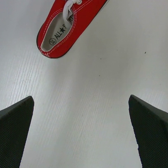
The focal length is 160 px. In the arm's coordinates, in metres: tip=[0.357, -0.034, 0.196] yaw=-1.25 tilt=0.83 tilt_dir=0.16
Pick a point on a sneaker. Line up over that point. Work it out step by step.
Sneaker: at (75, 13)
Going straight down, the gripper lands at: (65, 82)
Gap right in the picture ≈ 0.013 m
Gap up in the picture ≈ 0.116 m
Picture right, in the arm's axes = (cos(yaw), sin(yaw)) = (cos(-1.25), sin(-1.25)) = (0.315, -0.949)
Picture up, in the arm's axes = (-sin(yaw), cos(yaw)) = (0.949, 0.315)
Move = gap right × picture right + gap up × picture up = 0.013 × (0.315, -0.949) + 0.116 × (0.949, 0.315) = (0.114, 0.024) m
Target = tip + move = (0.357, -0.034) + (0.114, 0.024) = (0.471, -0.010) m
Length of the move = √(0.114² + 0.024²) = 0.116 m
Lined up already (within 0.02 m)? 0.116 ≥ 0.02, so no
